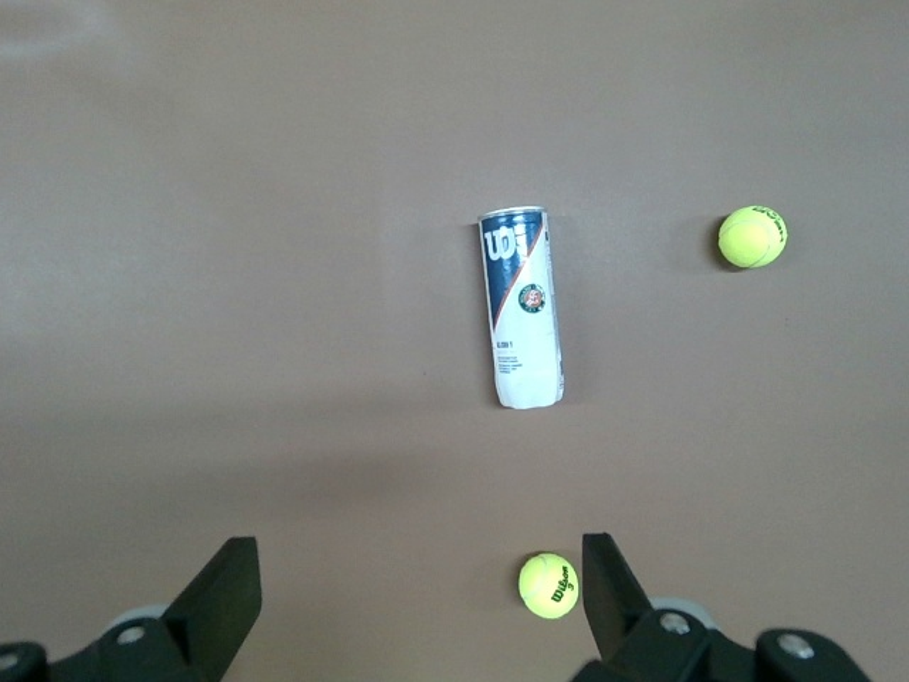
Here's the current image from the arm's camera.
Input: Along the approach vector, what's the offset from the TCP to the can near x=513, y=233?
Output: 41.7cm.
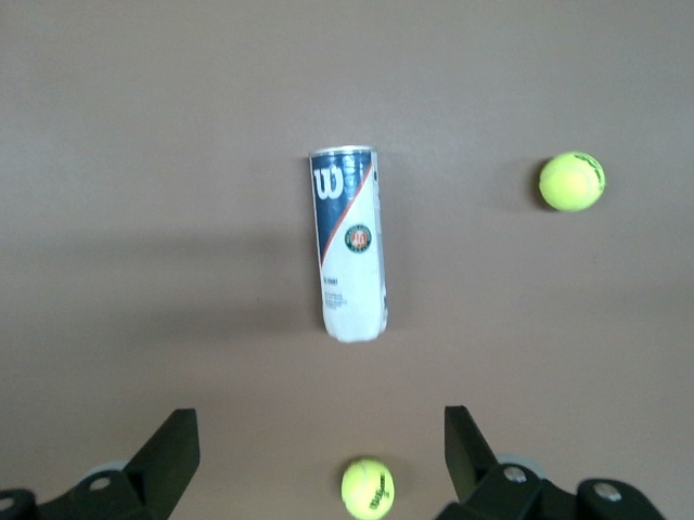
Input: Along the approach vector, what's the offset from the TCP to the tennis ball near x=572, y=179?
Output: 30.8cm.
